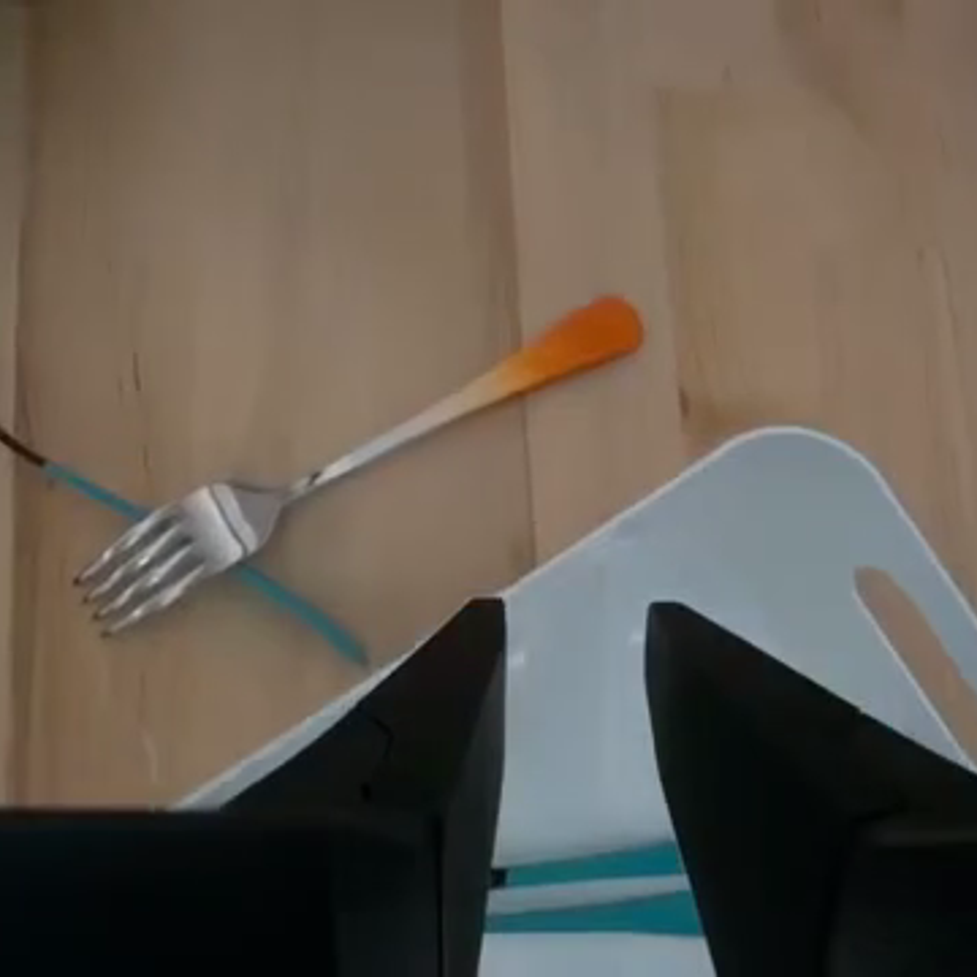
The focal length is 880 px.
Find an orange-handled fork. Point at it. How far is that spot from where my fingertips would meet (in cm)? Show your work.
Where the fingertips would meet: at (589, 651), depth ≈ 11.0 cm
Orange-handled fork: at (204, 533), depth ≈ 23.5 cm
Forward = object depth - fingertip depth = 23.5 - 11.0 = 12.5 cm
Right of the fingertips ≈ -9.1 cm
Down from the fingertips ≈ -0.9 cm
Total distance = √(forward² + right² + down²) = √(12.5² + (-9.1)² + (-0.9)²) = 15.5 cm
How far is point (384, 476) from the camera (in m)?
0.247
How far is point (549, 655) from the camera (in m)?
0.245
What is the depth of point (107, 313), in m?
0.242
